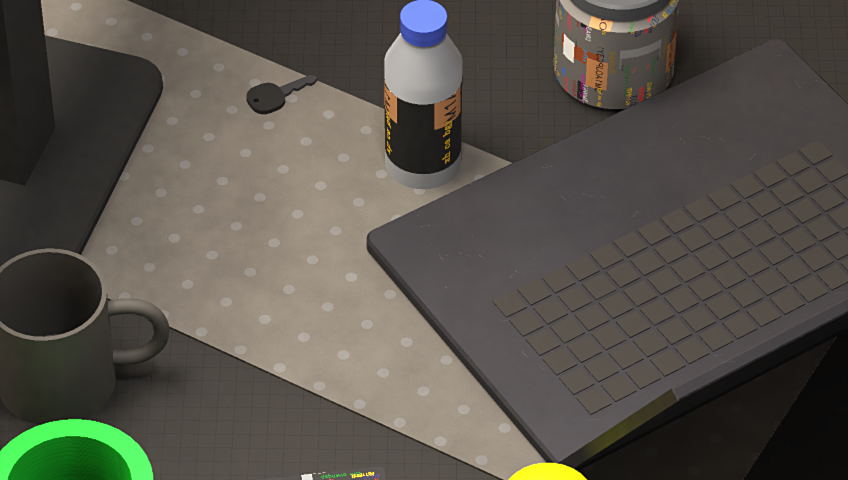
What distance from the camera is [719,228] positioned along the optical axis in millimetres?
2245

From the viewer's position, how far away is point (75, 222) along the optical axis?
2.251 metres

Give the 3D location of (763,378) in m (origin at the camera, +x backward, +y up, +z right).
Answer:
(-2.178, -0.088, 0.216)

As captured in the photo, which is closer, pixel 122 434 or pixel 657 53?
pixel 122 434

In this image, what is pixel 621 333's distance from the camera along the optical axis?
2.187 metres

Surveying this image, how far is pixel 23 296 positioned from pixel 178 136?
208 mm

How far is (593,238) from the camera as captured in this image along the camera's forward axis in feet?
7.351

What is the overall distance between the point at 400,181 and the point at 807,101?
284 millimetres

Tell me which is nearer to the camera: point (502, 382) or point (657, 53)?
point (502, 382)

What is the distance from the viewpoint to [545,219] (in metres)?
2.251

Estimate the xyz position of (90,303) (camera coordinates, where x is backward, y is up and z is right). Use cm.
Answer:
(-216.1, -4.0, -21.1)

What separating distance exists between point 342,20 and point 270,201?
17.9 centimetres

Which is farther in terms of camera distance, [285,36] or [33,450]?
[285,36]

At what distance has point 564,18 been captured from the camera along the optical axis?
2296mm

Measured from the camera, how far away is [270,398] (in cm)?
216.8

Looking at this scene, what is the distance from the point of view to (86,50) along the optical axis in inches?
92.79

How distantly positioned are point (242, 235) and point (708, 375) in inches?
17.26
